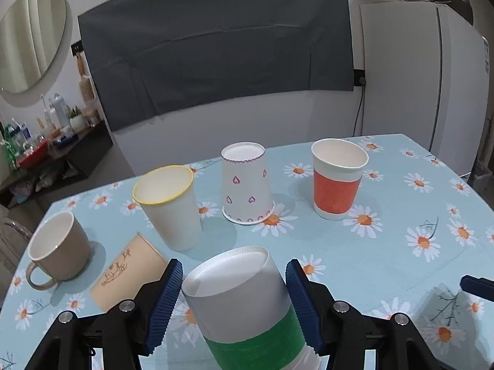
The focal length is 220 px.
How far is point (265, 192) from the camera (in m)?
0.277
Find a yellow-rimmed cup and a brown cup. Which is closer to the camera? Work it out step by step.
Yellow-rimmed cup: at (178, 212), depth ≈ 23.1 cm
Brown cup: at (139, 265), depth ≈ 19.3 cm
Compare the depths: 19.3 < 23.1
Closer to the camera: brown cup
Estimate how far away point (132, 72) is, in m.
0.704
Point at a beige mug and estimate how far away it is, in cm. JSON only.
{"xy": [59, 247], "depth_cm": 21.4}
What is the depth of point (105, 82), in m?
0.707
